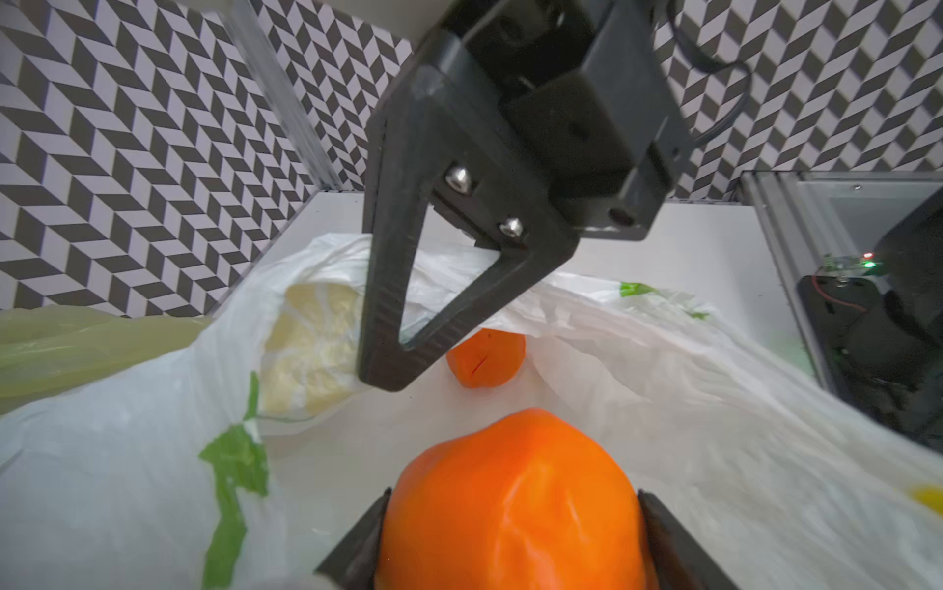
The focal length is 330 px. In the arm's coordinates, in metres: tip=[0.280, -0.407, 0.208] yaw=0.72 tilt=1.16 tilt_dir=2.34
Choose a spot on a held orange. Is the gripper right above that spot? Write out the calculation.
Held orange: at (515, 499)
Where the gripper would land: (498, 501)
Offset right in the picture ≈ 0.007 m
Offset up in the picture ≈ -0.006 m
Picture right, in the arm's axes = (cos(yaw), sin(yaw)) = (cos(0.72), sin(0.72)) = (0.752, 0.659)
Picture up, in the arm's axes = (-sin(yaw), cos(yaw)) = (-0.659, 0.752)
Move = offset right × picture right + offset up × picture up = 0.007 × (0.752, 0.659) + (-0.006) × (-0.659, 0.752) = (0.009, 0.000) m
New position = tip + move = (0.280, -0.407) + (0.009, 0.000) = (0.289, -0.407) m
Length of the move = √(0.009² + 0.000²) = 0.009 m
Lined up (within 0.02 m)? 0.009 < 0.02, so yes
